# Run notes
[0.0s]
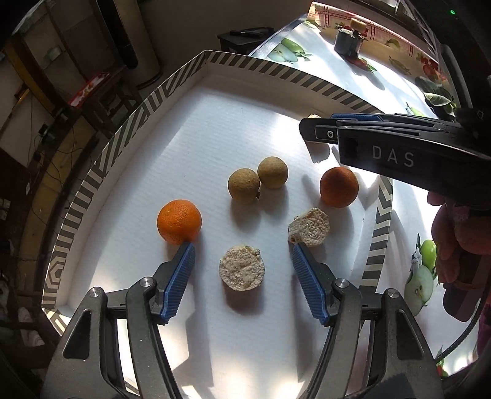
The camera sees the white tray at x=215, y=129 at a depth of 7 in.
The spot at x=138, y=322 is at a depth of 2 in.
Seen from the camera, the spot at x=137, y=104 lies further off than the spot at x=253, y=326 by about 40 in.
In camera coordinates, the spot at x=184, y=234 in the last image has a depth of 5 in.
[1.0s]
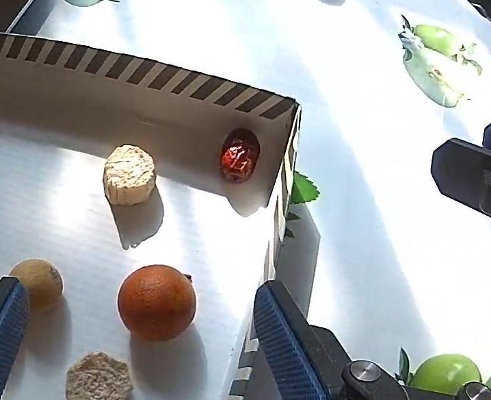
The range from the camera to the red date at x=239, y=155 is 8 in.
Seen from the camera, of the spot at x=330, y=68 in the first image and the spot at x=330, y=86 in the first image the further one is the spot at x=330, y=68 in the first image.
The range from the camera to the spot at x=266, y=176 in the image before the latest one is 5 in.
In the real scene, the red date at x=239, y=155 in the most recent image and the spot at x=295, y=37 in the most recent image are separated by 5 in, point to point.
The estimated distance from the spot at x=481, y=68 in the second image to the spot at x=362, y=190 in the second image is 7 in.
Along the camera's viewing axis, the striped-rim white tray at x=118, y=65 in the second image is 8 in out.
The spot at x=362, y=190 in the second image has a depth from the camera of 9 in.
